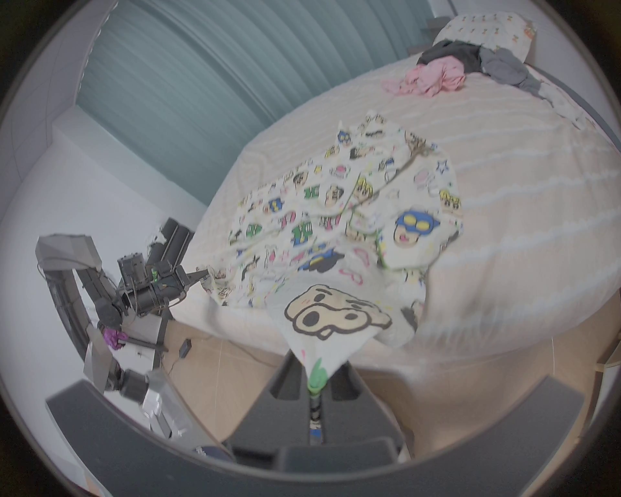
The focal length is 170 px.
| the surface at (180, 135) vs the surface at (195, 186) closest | surface at (180, 135) |
